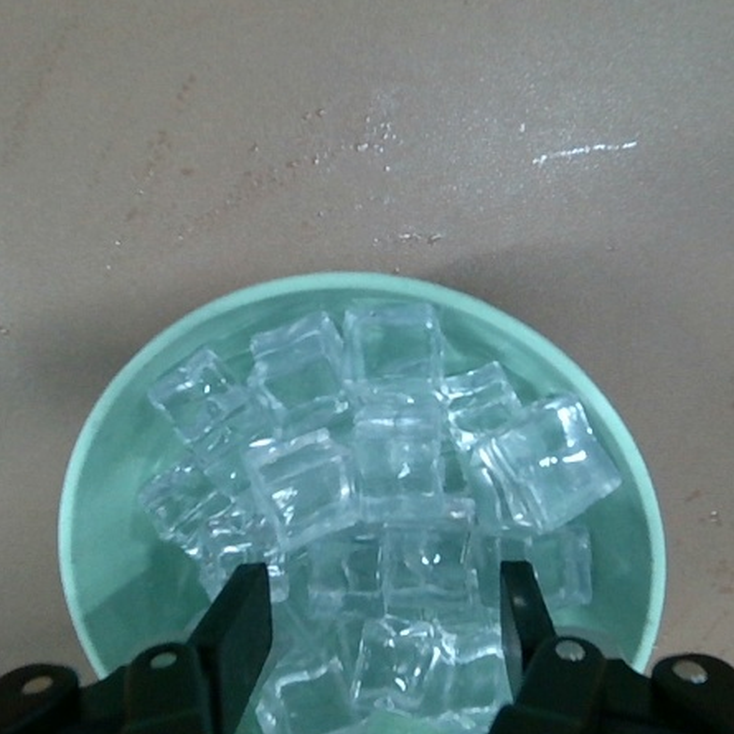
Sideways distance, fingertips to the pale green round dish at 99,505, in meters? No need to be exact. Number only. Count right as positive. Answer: -0.06
